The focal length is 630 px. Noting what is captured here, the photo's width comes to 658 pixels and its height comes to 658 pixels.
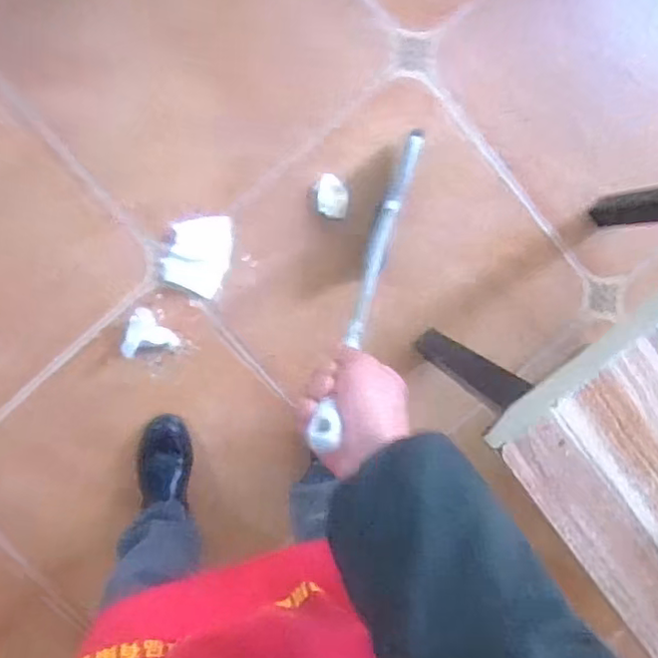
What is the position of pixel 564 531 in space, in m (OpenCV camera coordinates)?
(0.196, 0.169, 0.523)

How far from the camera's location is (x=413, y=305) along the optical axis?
1241 mm

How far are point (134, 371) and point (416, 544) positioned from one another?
3.125 ft

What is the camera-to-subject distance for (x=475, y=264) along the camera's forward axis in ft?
4.049

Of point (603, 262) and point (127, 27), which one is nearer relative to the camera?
point (127, 27)

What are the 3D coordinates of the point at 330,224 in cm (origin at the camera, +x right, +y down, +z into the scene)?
(0.3, -19.9, 120.3)

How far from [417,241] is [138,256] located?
54.2cm

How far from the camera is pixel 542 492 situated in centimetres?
51.6

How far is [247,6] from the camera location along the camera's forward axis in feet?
3.738

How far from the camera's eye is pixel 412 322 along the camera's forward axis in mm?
1246

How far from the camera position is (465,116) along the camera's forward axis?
1.208 metres

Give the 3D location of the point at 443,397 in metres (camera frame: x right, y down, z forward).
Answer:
(0.223, 0.133, 1.224)

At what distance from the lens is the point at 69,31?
1.128 m

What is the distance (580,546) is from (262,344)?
31.43 inches

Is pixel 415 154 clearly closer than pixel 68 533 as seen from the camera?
Yes

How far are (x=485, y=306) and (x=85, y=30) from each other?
0.901 meters

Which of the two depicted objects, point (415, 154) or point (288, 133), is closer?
point (415, 154)

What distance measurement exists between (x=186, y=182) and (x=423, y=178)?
0.451 meters

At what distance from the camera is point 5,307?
1239 millimetres

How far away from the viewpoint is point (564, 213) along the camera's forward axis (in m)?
1.281

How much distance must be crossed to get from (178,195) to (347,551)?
0.945m
